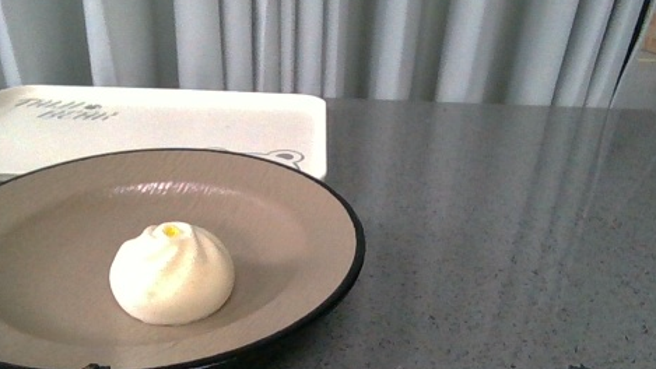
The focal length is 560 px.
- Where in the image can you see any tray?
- (115, 125)
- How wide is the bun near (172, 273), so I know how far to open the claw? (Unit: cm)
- approx. 5.8 cm
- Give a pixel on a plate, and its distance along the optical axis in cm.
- (3, 294), 27.0 cm
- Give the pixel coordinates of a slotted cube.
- This photo doesn't show any slotted cube.
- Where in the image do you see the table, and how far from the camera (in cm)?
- (505, 266), 35.6 cm
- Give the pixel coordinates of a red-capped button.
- I'd need a view that shows the red-capped button, and this one doesn't.
